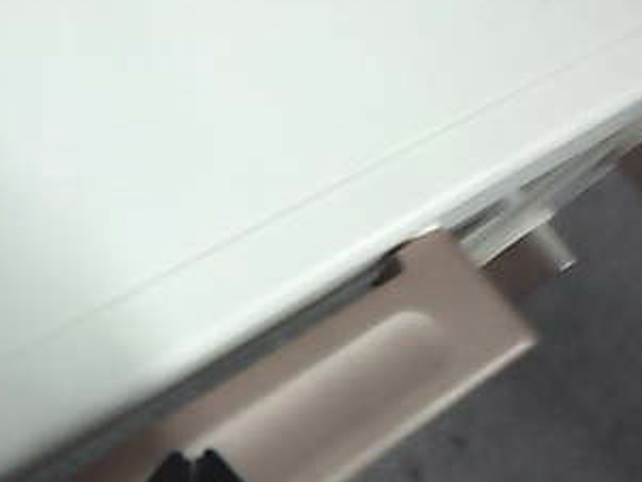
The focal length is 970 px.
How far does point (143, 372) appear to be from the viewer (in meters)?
0.125

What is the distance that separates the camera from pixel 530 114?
6.74 inches

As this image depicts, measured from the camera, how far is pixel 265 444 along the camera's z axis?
0.146m

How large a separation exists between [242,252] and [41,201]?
2.9cm

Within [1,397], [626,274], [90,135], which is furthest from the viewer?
[626,274]

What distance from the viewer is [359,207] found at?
150 millimetres

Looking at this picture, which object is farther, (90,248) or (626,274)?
(626,274)

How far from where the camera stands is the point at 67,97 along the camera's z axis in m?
0.139

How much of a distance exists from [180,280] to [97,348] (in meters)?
0.016

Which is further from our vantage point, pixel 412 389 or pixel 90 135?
pixel 412 389

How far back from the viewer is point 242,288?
0.448 feet

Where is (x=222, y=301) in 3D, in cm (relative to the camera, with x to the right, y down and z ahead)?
(-1.4, 0.9, 13.5)

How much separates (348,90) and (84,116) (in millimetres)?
44

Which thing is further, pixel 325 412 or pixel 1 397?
pixel 325 412

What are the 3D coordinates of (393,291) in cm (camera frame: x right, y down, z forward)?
(1.2, 0.9, 16.8)

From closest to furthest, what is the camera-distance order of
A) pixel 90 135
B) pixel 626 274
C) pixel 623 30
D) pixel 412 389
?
pixel 90 135
pixel 412 389
pixel 623 30
pixel 626 274

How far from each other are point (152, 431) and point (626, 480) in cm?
31.5

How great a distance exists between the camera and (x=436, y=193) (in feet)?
0.516

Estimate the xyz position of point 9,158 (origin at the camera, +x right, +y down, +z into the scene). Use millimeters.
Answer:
(-43, -12, 131)

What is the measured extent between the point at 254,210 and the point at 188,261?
0.014m

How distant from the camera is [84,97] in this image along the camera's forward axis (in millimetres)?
140

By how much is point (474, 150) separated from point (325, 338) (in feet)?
0.129

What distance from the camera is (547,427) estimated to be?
1.338ft
